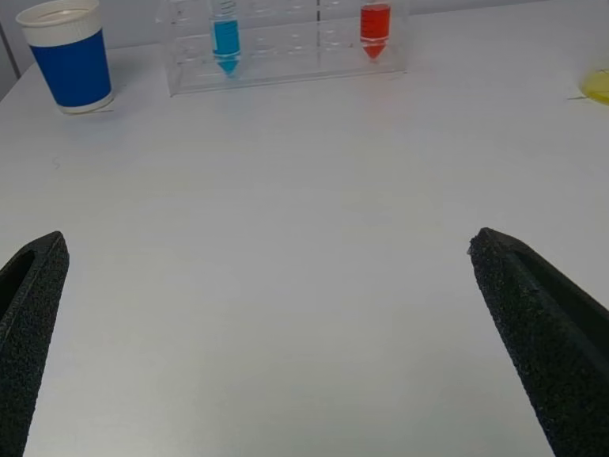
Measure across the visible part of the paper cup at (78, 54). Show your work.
Physical size ≈ 6.4 cm
Edge pixels: (36, 61), (104, 51)
Size in the image = sqrt((104 - 36)^2 + (61 - 51)^2) = 69 px
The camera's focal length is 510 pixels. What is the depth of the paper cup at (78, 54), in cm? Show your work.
Distance = focal length * physical size / size in the image = 510 * 6.4 / 69 = 47.3 cm
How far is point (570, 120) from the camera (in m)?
0.397
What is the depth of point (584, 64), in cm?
47.2
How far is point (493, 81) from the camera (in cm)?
46.5
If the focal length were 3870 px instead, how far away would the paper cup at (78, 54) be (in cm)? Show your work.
Distance = focal length * physical size / size in the image = 3870 * 6.4 / 69 = 359.0 cm
